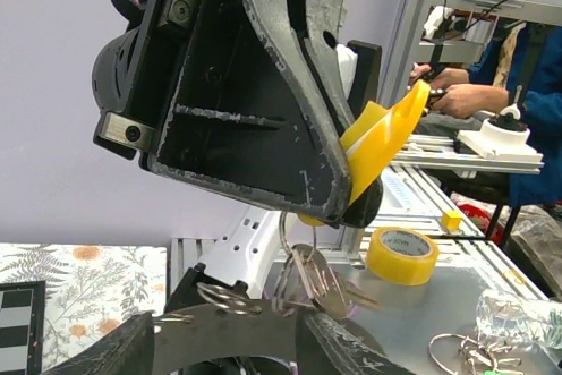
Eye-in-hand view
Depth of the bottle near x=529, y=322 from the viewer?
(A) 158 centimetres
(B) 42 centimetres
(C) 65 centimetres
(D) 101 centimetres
(C)
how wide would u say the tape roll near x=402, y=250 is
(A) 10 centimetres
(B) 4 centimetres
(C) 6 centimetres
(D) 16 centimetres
(A)
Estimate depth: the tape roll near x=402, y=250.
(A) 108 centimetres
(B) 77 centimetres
(B)
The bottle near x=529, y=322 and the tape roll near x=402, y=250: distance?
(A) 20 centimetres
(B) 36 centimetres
(A)
